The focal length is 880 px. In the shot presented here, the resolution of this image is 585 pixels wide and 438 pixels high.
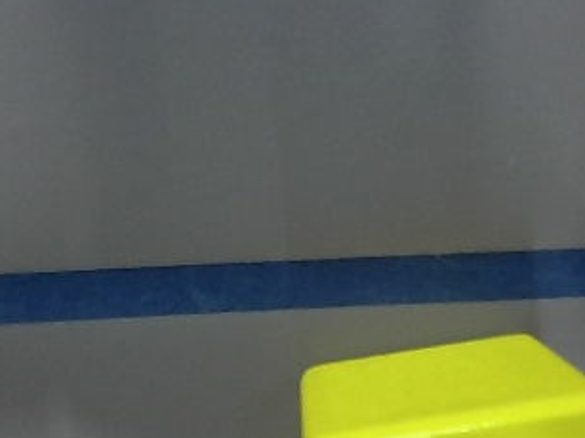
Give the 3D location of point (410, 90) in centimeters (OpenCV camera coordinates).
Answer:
(2.3, -2.5, 17.5)

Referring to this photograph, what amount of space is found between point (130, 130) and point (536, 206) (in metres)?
0.08

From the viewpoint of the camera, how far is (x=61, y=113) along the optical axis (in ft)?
0.57

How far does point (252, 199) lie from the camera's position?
0.18 m

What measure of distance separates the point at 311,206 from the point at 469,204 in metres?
0.03

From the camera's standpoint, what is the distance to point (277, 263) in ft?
0.58

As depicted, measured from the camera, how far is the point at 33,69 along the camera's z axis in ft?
0.57

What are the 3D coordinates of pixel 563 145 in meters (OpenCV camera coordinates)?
(0.055, -0.015, 0.176)

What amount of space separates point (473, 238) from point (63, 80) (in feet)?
0.28

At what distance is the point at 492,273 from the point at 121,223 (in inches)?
2.94

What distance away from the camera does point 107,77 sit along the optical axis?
17.4 centimetres

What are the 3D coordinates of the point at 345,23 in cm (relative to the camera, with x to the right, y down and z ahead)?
(1.1, -3.8, 17.4)

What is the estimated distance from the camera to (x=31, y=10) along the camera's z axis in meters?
0.17

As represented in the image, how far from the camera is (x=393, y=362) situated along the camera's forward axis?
17.0 cm

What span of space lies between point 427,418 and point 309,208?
2.25 inches

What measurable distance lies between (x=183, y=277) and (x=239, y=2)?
0.05 metres

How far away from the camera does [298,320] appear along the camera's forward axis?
0.582ft

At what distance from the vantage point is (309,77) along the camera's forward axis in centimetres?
17.5
